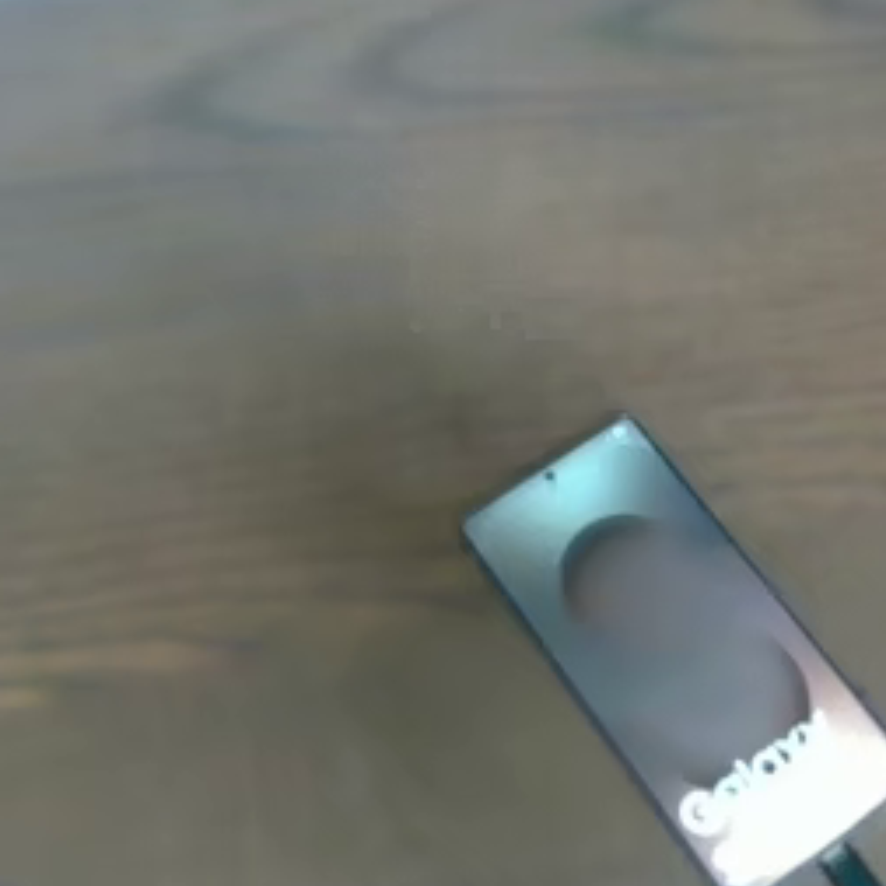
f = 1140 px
Find the true width of the phone. That'd be about 0.075 m.
how long is the phone It comes to about 0.159 m.
What is the depth value of the phone? Its depth is about 0.369 m.
